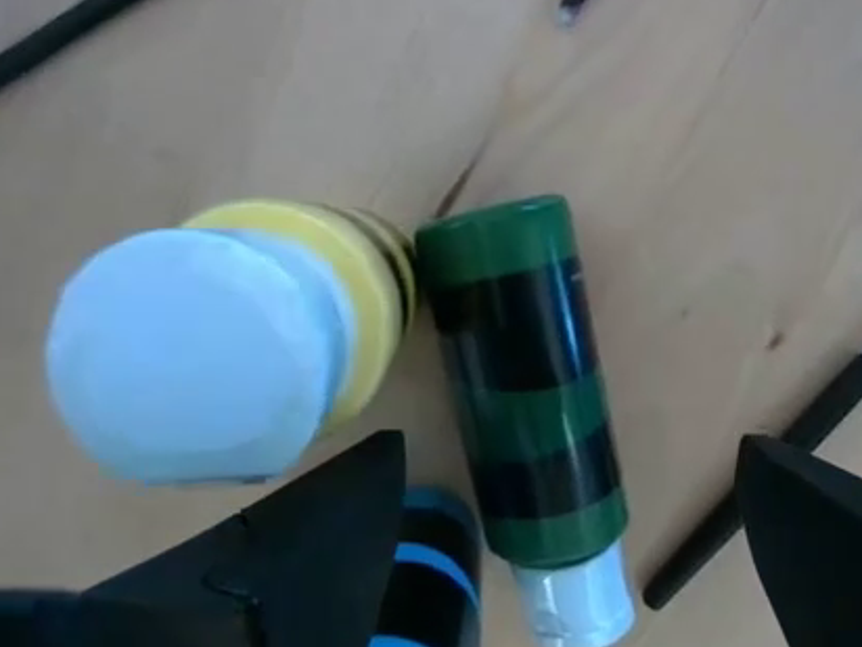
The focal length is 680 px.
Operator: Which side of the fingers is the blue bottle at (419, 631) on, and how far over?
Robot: 2.5 cm left.
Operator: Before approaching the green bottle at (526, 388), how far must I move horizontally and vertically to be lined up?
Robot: 0.6 cm left, 0.0 cm up.
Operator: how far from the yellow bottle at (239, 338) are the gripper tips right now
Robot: Approximately 6.0 cm.
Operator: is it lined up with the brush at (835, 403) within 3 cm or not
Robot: No.
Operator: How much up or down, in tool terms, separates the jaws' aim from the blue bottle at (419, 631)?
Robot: 2.9 cm down.
